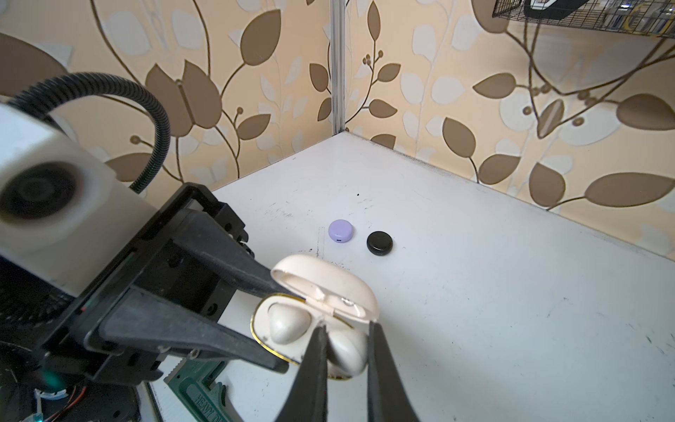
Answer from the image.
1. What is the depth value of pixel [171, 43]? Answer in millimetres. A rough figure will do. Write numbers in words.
four hundred sixty-eight millimetres
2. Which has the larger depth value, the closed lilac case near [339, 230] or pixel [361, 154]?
pixel [361, 154]
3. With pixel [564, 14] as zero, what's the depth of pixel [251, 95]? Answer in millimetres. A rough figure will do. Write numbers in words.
three hundred eight millimetres
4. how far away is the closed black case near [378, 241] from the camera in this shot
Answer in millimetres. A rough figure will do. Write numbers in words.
four hundred forty-one millimetres
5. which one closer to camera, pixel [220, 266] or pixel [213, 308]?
pixel [220, 266]
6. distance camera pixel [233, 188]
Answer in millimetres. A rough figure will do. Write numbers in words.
five hundred ninety-two millimetres
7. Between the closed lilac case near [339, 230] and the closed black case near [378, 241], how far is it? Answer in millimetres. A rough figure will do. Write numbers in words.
seventy-nine millimetres
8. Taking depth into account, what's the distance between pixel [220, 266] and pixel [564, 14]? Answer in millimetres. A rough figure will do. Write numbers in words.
four hundred ninety-seven millimetres
